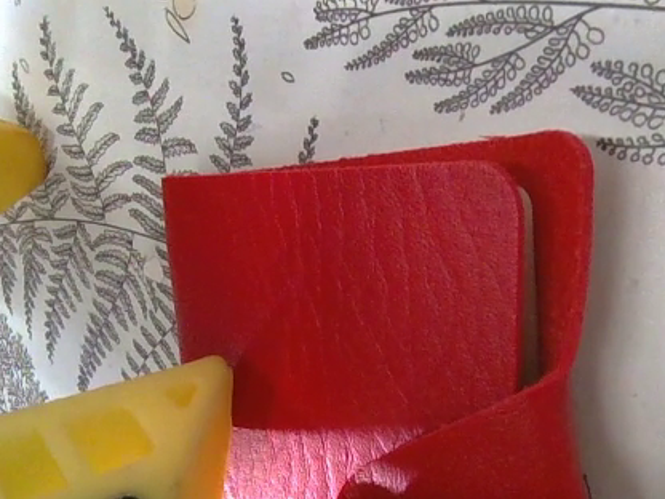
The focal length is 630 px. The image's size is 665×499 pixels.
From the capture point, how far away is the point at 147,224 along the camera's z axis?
0.480ft

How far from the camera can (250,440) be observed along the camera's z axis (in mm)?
112

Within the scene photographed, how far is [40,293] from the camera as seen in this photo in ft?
0.593

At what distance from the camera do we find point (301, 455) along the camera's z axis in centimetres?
10.5

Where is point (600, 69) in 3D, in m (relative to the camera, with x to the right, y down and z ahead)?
(0.035, -0.023, 0.083)

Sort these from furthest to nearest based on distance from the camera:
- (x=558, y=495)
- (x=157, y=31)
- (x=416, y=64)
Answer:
(x=157, y=31), (x=416, y=64), (x=558, y=495)

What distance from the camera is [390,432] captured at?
0.304 feet

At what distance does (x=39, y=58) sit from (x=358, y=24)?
0.105 meters

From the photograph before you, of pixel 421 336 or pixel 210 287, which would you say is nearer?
pixel 421 336

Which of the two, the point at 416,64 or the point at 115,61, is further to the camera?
the point at 115,61

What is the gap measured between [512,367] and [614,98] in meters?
0.037

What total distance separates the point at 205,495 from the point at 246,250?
40 millimetres

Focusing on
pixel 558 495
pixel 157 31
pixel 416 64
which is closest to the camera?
pixel 558 495

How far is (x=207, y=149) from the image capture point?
0.431ft

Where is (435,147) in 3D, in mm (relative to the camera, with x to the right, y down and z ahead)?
(16, -15, 97)

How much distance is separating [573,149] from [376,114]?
1.38 inches

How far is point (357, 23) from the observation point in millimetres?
106

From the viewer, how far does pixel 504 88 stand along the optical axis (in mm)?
91

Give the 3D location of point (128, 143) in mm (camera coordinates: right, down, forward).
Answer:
(-47, -24, 148)

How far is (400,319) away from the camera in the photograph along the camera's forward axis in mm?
90

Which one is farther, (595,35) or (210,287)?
(210,287)
